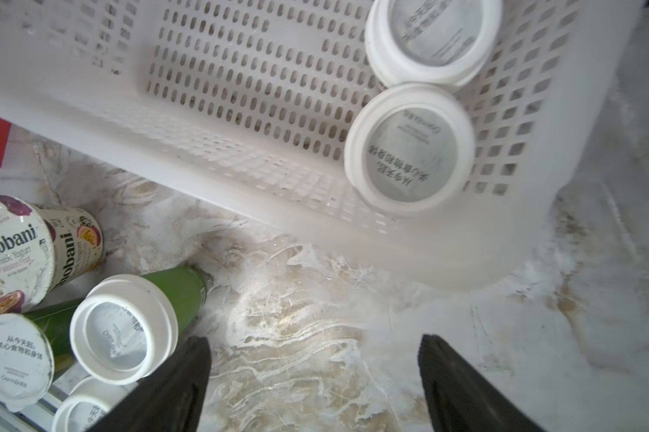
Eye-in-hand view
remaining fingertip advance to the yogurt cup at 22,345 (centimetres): 7.1
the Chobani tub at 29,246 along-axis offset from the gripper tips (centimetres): 10.9
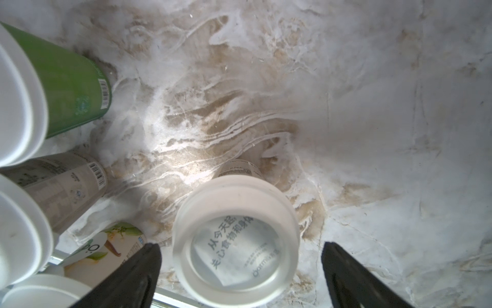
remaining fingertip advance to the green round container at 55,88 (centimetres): 3.2
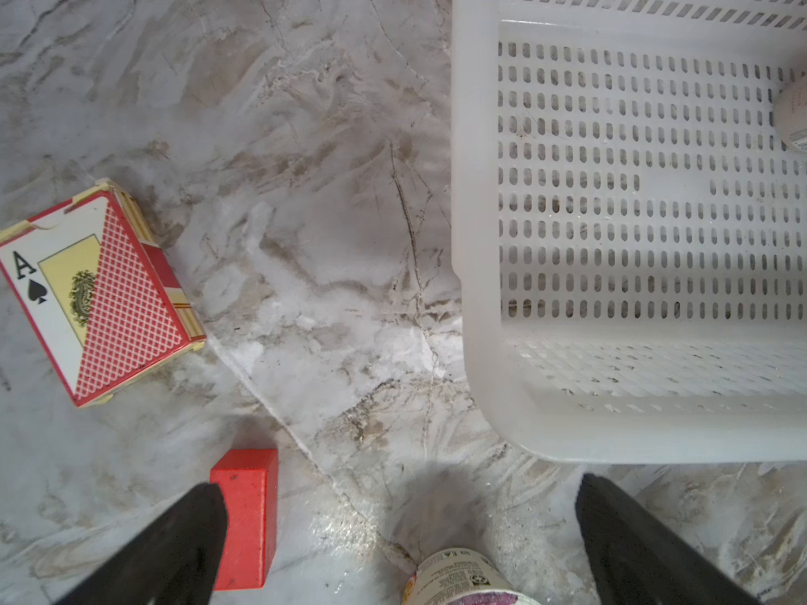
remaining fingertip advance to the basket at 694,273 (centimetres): 15.8
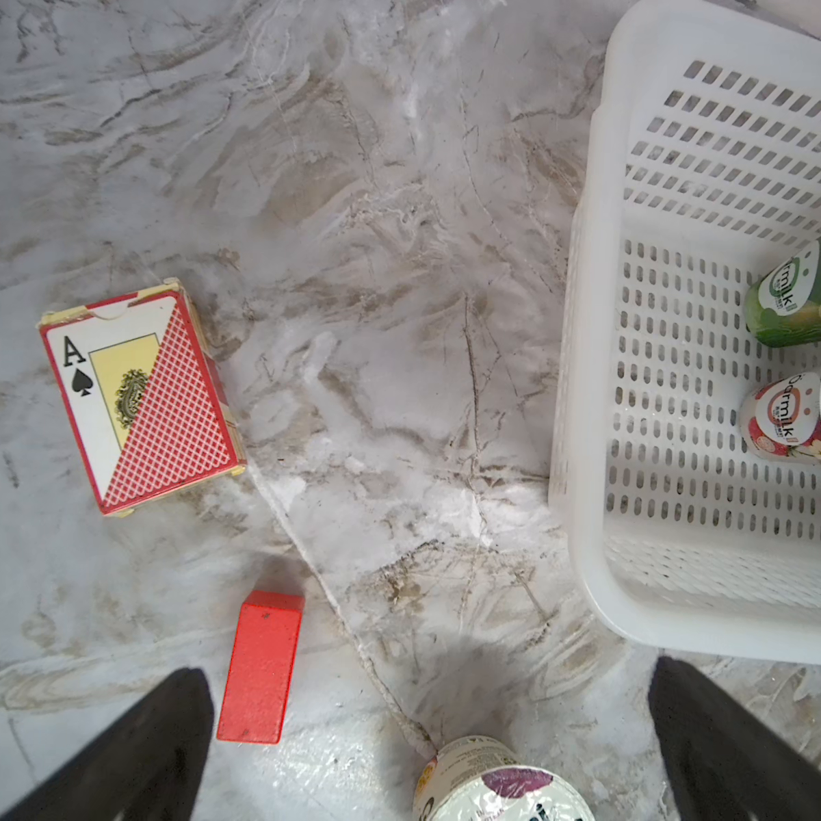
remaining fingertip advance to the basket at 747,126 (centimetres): 21.5
